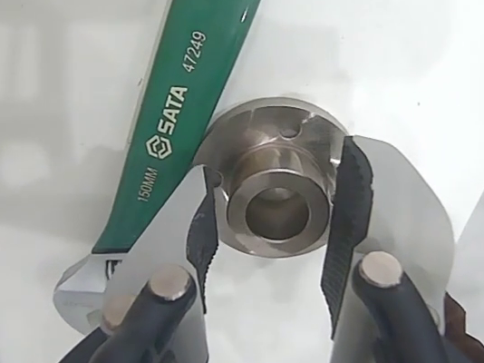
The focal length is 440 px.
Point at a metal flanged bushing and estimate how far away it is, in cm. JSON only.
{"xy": [274, 152], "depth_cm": 12.6}
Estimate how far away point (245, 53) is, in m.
0.129
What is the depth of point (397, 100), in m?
0.137
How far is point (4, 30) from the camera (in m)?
0.124
